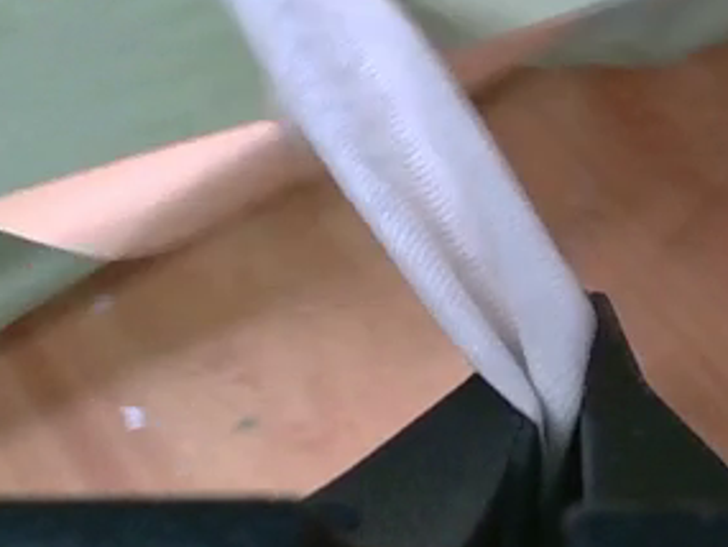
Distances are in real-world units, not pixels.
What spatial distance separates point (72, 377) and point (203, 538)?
0.234 metres

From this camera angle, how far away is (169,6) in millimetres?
218

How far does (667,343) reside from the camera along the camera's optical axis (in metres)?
0.223

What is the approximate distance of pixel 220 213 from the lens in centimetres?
24.0

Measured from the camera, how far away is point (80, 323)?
265mm

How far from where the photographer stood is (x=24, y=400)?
0.266 meters

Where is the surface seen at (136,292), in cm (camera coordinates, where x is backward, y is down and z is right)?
(-26.2, 0.3, -4.8)

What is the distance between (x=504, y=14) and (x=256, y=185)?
0.227ft

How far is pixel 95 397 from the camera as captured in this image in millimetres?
261

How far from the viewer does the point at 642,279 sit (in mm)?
226

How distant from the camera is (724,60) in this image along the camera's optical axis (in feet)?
0.744

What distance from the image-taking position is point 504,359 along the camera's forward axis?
0.116 metres

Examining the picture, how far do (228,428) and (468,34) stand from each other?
0.349 feet

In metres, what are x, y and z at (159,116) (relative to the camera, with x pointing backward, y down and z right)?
(-0.214, -0.029, -0.036)

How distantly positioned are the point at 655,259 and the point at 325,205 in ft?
0.242

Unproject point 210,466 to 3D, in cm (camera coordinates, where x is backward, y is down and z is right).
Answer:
(-25.0, 4.0, -3.0)

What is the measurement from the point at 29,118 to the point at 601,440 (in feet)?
0.536
